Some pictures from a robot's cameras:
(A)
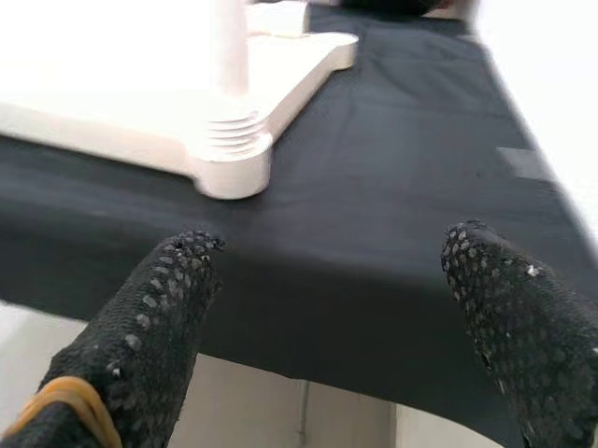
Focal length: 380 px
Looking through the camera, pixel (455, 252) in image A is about 3.7 inches away.
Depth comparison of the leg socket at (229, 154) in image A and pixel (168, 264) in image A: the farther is the leg socket at (229, 154) in image A.
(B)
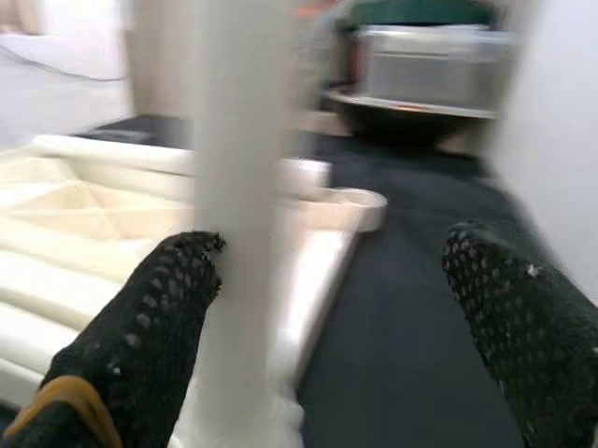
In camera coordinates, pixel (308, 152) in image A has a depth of 12.8 inches.
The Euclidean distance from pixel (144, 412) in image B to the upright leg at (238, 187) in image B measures 2.2 inches.
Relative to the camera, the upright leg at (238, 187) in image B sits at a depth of 3.9 inches.
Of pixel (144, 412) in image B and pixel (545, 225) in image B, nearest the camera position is pixel (144, 412) in image B.
